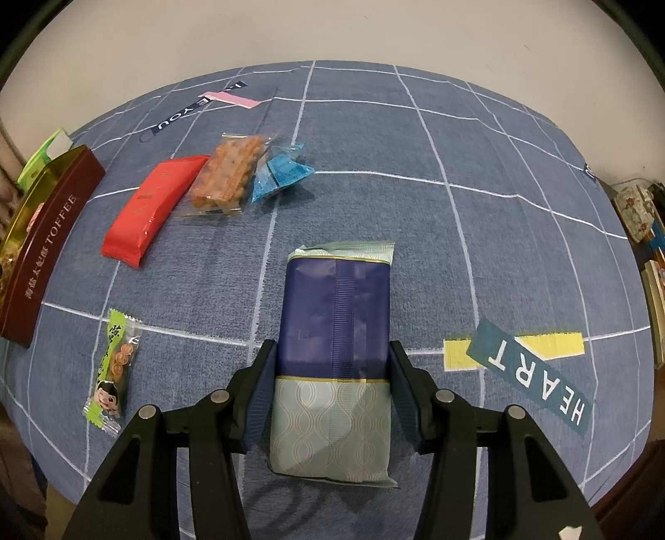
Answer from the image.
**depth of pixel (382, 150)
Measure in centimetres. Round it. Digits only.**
19

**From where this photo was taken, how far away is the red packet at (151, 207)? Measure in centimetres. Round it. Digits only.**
15

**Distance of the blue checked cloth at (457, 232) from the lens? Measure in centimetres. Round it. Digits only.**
16

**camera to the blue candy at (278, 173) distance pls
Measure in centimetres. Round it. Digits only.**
15

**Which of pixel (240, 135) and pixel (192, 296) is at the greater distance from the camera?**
pixel (240, 135)

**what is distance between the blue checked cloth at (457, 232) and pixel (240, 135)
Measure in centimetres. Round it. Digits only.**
20

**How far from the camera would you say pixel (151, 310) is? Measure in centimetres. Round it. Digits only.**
13

